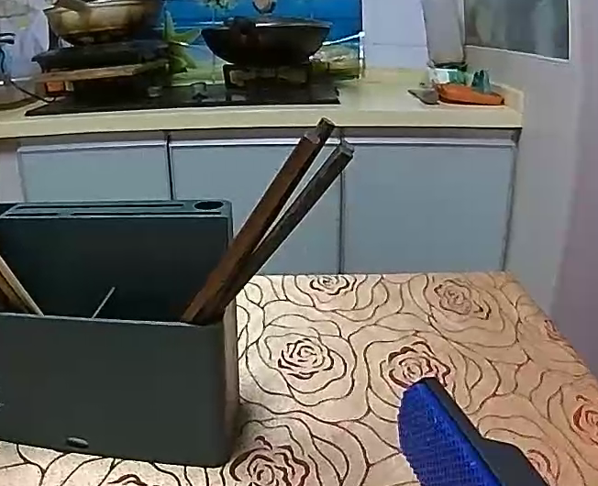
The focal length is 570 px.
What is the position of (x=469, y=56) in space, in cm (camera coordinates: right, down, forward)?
(49.7, -50.9, 148.2)

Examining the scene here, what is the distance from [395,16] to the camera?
1.57 m

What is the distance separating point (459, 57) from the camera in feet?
4.92

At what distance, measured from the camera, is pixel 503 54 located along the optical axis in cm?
120.4

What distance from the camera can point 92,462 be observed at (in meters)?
0.35

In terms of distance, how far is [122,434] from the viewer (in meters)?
0.35

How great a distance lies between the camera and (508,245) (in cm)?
121.1

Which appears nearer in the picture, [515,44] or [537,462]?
[537,462]

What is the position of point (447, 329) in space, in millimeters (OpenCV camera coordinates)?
(145, 82, 528)

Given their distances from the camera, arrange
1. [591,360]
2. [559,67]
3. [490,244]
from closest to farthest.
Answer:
[559,67] < [591,360] < [490,244]

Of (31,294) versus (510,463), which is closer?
(510,463)

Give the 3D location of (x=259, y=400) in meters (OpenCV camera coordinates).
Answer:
(-0.028, 0.122, 0.428)

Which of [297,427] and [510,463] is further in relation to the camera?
[297,427]

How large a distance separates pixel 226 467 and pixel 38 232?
202 millimetres

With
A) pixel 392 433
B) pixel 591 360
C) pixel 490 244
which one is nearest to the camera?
pixel 392 433

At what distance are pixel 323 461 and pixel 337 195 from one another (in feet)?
2.84

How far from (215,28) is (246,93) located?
17.0 cm

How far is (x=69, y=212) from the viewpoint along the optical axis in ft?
1.13

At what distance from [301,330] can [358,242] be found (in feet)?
2.36

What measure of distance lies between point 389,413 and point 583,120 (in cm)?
67.9

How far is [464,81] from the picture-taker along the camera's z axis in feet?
4.81

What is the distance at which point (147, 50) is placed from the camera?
4.282ft

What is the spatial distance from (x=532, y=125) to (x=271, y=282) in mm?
722
